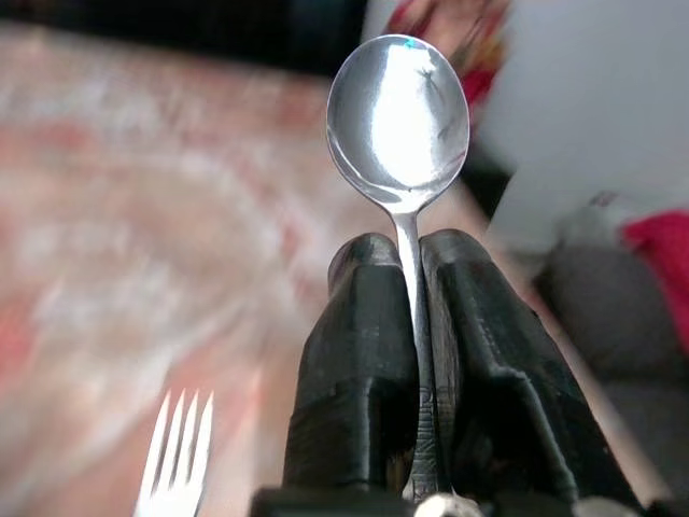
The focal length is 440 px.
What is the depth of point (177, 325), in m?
0.265
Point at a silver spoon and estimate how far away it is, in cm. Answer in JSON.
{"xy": [398, 108], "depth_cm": 11.9}
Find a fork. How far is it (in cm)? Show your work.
Location: (173, 459)
Edge pixels: (149, 449), (208, 462)
Span in pixels = √((208 - 149)² + (462 - 449)²) = 60 px
Real span ≈ 2.8 cm
Depth = focal length · real span / span in pixels = 440 · 2.8 / 60 = 20.5 cm
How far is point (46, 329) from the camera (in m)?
0.242
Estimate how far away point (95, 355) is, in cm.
23.4
